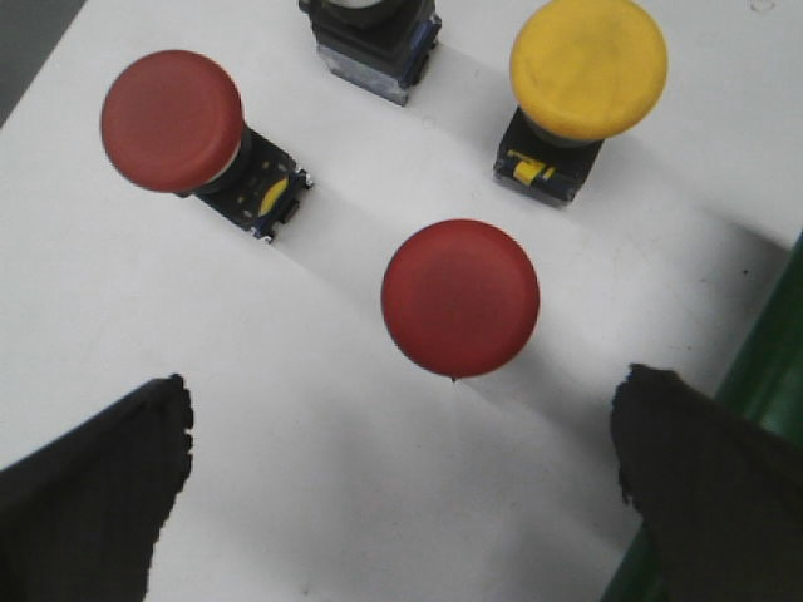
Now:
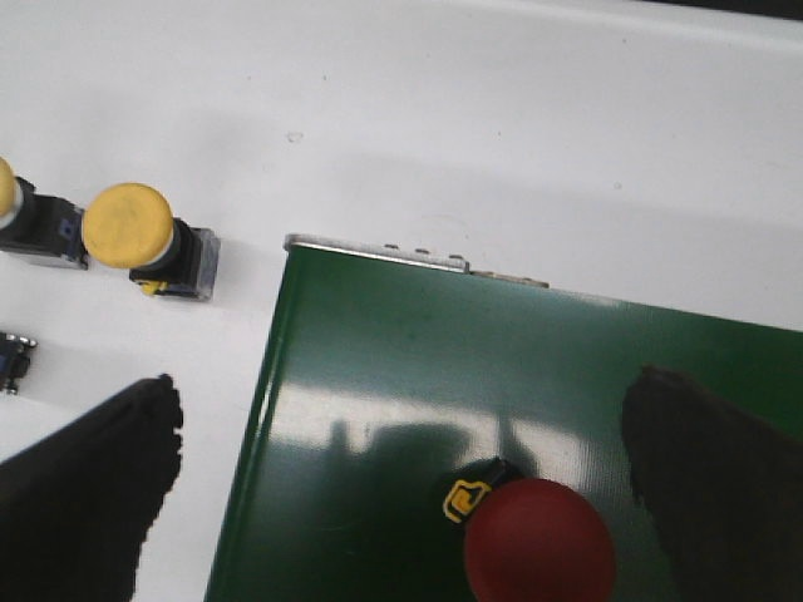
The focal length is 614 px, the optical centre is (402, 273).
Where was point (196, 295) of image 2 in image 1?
[566, 198]
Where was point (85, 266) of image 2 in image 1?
[404, 101]
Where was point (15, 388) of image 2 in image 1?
[272, 235]
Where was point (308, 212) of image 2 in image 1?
[748, 125]
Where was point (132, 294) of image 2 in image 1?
[458, 161]
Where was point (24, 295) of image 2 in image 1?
[312, 112]
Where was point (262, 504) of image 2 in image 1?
out of view
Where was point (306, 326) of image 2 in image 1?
out of view
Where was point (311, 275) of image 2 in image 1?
out of view
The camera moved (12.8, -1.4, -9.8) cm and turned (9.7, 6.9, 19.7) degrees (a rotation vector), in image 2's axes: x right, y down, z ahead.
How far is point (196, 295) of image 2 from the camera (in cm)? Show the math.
In image 1: (566, 198)
Lens distortion: small
Without the rotation = (566, 198) rotated by (-9.7, -6.9, -19.7) degrees = (473, 264)
Disparity in x = 473 - 196 = 277 px
Pixels from centre = 473 - 402 = 71 px
Depth = (focal length * move right - pixels from centre * move ahead) / disparity = (614 * 12.8 - 71 * (-9.8)) / 277 = (7859.2 - (-695.8)) / 277 = 8555 / 277 = 30.9 cm
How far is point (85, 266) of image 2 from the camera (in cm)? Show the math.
In image 1: (404, 101)
Lens distortion: small
Without the rotation = (404, 101) rotated by (-9.7, -6.9, -19.7) degrees = (292, 227)
Disparity in x = 292 - 85 = 207 px
Pixels from centre = 292 - 402 = -110 px
Depth = (focal length * move right - pixels from centre * move ahead) / disparity = (614 * 12.8 - (-110) * (-9.8)) / 207 = (7859.2 - 1078) / 207 = 6781.2 / 207 = 32.8 cm
